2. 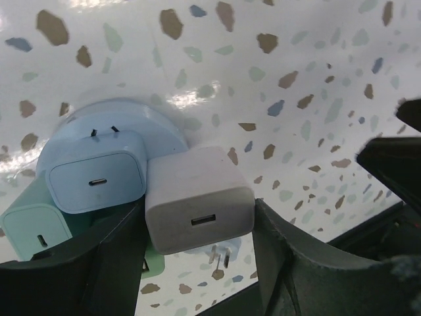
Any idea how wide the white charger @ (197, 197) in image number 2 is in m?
approx. 0.050 metres
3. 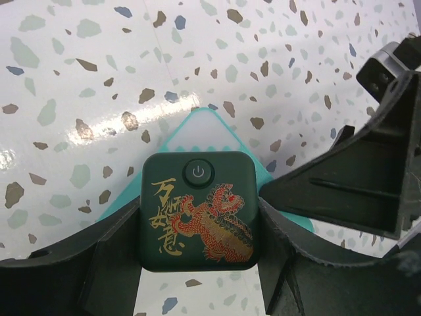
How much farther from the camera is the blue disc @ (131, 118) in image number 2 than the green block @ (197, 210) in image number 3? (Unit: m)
0.041 metres
